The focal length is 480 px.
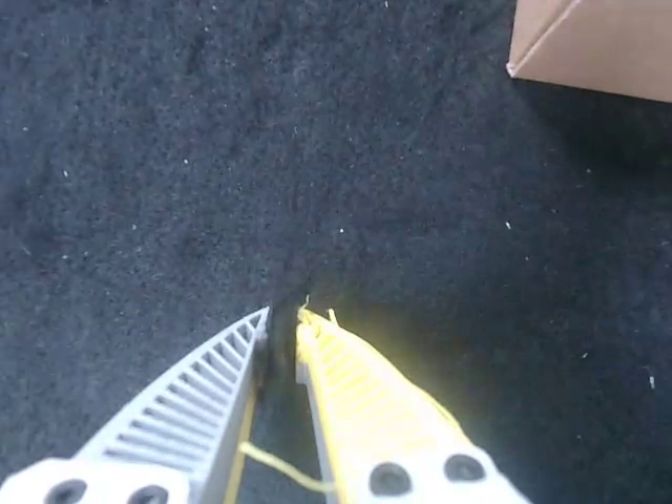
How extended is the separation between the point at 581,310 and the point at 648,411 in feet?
0.113

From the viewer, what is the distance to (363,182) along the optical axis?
5.84 inches

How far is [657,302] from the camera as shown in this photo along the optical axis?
14.2cm

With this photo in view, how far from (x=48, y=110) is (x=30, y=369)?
0.081m

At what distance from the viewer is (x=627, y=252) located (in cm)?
14.3

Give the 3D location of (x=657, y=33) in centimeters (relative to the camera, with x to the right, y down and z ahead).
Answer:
(8.0, -5.1, 11.3)

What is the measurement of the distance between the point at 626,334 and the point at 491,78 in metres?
0.087

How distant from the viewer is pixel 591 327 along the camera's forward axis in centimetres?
14.2

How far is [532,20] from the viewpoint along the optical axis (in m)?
0.133

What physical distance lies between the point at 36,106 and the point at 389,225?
119 mm

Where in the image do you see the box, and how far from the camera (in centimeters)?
(597,47), 12.5 centimeters

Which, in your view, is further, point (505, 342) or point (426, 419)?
point (505, 342)

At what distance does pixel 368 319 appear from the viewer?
14.5 cm

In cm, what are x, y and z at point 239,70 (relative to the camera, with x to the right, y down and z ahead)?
(-2.7, -5.6, 15.3)

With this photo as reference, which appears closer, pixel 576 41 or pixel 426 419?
pixel 426 419

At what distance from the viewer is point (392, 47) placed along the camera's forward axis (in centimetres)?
15.2

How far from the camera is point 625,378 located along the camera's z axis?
0.460ft

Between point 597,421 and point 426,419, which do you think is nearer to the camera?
point 426,419
